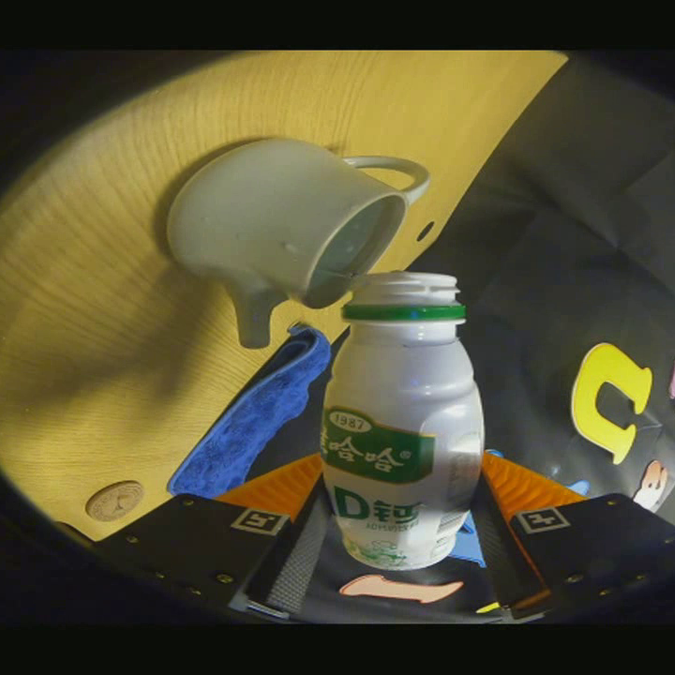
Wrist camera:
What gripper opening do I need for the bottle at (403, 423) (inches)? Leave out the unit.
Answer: 2.1
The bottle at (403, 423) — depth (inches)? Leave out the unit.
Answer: 3.4
